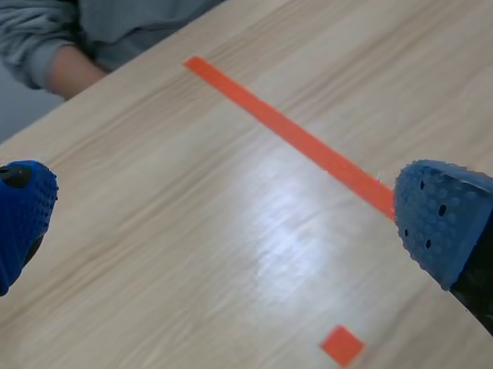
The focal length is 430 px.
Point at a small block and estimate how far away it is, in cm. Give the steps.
Position in the image: (342, 344)
Opposite edges: (332, 358), (352, 334)
Span in pixels = sqrt((352 - 332)^2 + (358 - 334)^2) = 31 px
Physical span: about 2.0 cm
Distance from the camera = focal length * physical span / span in pixels = 430 * 2.0 / 31 = 27.7 cm
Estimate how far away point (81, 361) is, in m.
0.306
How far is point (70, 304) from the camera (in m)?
0.338
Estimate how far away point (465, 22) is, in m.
0.419
